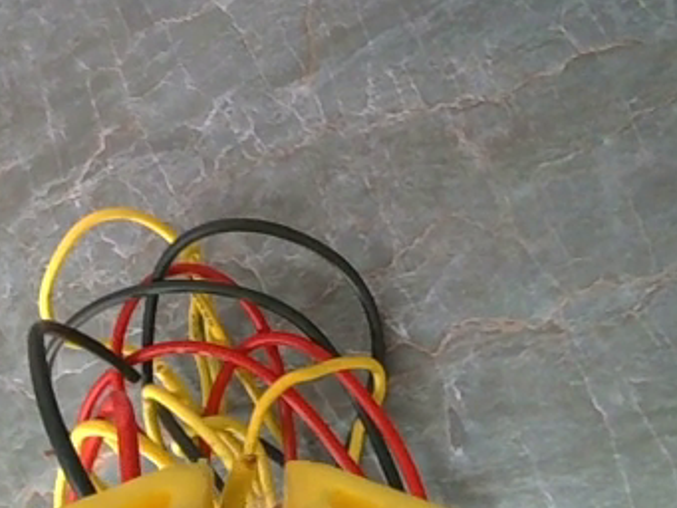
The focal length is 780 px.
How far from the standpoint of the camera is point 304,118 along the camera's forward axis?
0.21m

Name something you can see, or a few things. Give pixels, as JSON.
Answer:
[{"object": "cables", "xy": [211, 344]}]

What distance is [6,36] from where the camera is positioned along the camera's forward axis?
269 mm

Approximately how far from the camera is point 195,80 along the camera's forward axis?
0.23 meters

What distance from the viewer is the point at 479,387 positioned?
189mm

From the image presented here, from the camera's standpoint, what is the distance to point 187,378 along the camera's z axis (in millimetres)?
224

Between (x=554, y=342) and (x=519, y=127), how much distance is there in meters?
0.05

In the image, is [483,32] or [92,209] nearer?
[483,32]

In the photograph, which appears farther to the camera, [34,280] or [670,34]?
[34,280]

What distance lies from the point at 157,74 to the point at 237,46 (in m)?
0.03

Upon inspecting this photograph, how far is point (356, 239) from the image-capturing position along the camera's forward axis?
0.20 m

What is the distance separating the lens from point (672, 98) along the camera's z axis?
171 mm

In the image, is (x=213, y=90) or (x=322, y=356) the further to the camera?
(x=213, y=90)

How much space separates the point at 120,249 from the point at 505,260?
0.12m

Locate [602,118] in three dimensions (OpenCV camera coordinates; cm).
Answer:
(5.8, -3.0, 17.7)

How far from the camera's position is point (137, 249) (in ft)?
0.78

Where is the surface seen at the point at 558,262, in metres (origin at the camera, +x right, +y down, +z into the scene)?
(0.049, 0.002, 0.181)
